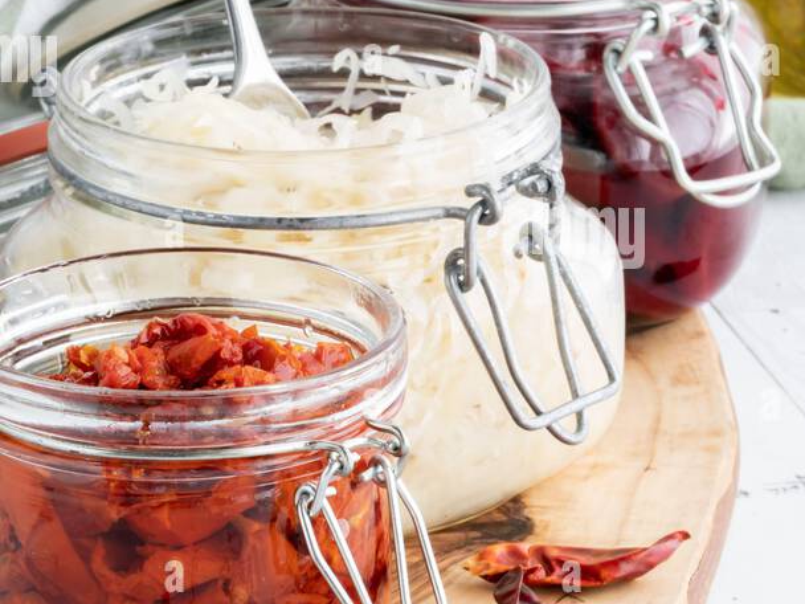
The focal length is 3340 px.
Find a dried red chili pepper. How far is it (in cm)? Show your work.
Pixel: (571, 563)
Endpoints: (464, 567), (683, 542)
Span in pixels = √((683 − 464)² + (567 − 542)²) = 220 px
Physical span ≈ 4.4 cm
Depth = focal length × physical span ÷ span in pixels = 3340 × 4.4 ÷ 220 = 66.8 cm
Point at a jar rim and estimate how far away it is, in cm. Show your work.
Pixel: (277, 27)
Endpoints: (60, 78), (546, 72)
Span in pixels = √((546 − 60)² + (78 − 72)²) = 486 px
Physical span ≈ 10.2 cm
Depth = focal length × physical span ÷ span in pixels = 3340 × 10.2 ÷ 486 = 70.1 cm
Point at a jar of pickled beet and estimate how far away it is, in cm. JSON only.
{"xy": [588, 20], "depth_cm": 73.3}
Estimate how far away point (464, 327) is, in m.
0.67
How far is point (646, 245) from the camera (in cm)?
74.7
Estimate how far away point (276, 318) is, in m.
0.64
